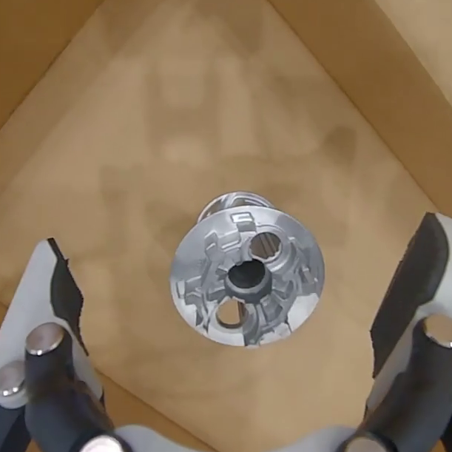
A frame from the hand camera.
Query: How wide is the toothed hub from the gripper's point of view in inches?
Result: Around 2.2in, I'd say.
Query: Give me the depth of the toothed hub. In inches, please.
Result: It's 5.1in away.
